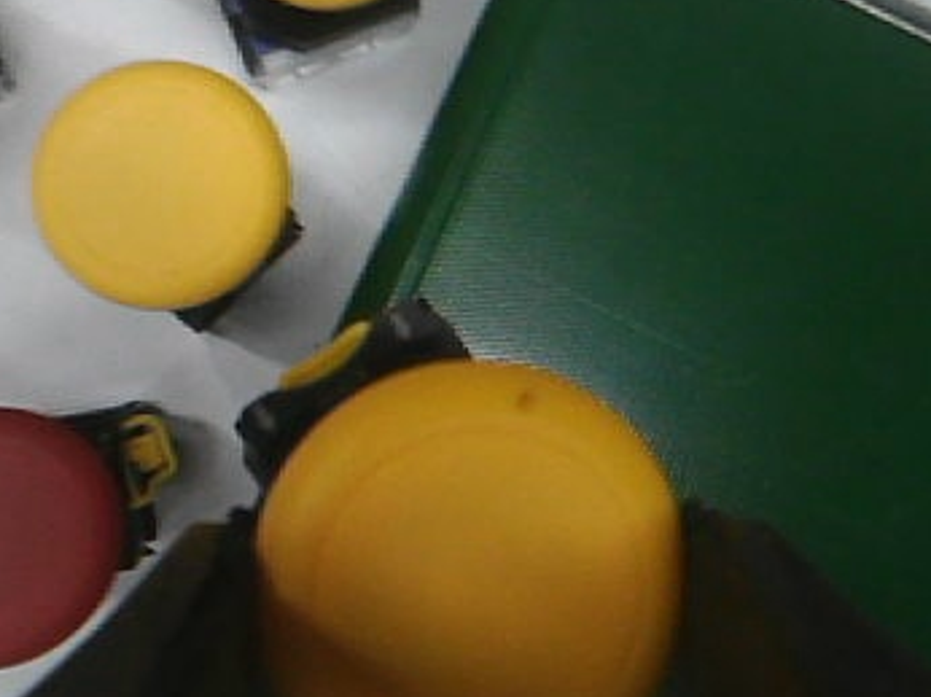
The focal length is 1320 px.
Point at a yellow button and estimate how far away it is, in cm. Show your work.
Pixel: (472, 544)
Edge pixels: (264, 600), (680, 568)
Apparent size = √((680 - 264)² + (600 - 568)²) = 417 px
Actual size ≈ 3.8 cm
Distance from the camera = focal length × actual size / apparent size = 1320 × 3.8 / 417 = 12.0 cm
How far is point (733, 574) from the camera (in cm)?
11.1
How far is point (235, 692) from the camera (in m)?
0.113
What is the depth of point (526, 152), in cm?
21.2
